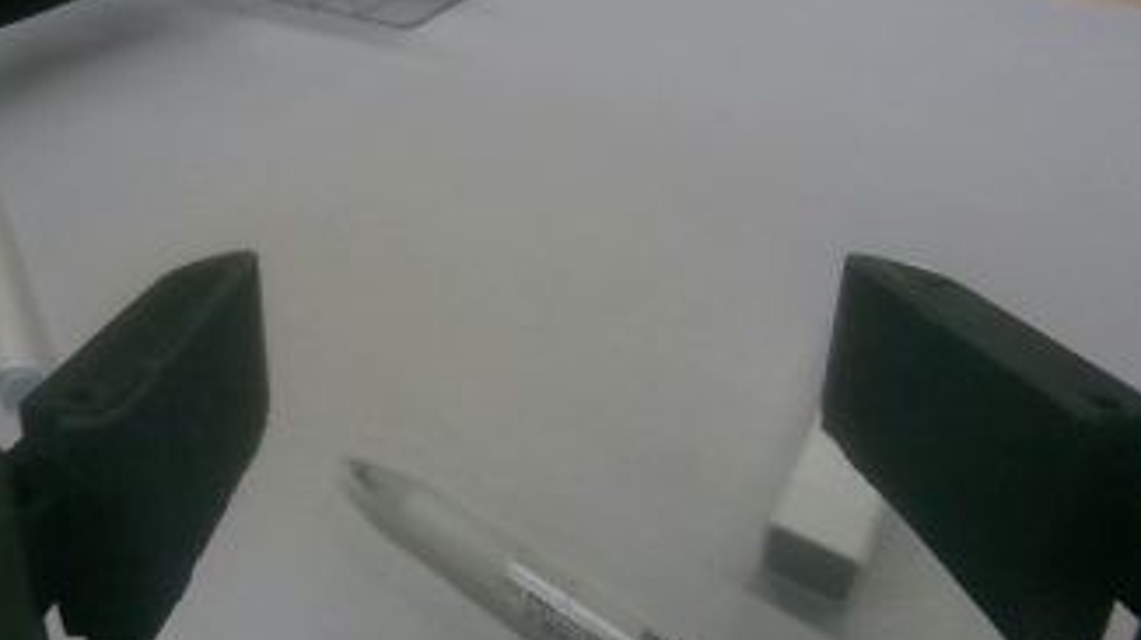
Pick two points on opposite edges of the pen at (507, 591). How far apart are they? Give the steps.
True span: about 1.5 cm
Edges: (494, 613), (529, 556)
Span in the image = sqrt((529 - 494)^2 + (613 - 556)^2) = 67 px
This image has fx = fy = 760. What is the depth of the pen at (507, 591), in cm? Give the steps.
Depth = focal length * true span / span in the image = 760 * 1.5 / 67 = 17.0 cm
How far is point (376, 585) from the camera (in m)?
0.18
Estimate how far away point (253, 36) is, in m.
0.45
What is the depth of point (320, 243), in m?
0.28
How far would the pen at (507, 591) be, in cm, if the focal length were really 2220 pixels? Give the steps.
Depth = focal length * true span / span in the image = 2220 * 1.5 / 67 = 49.7 cm
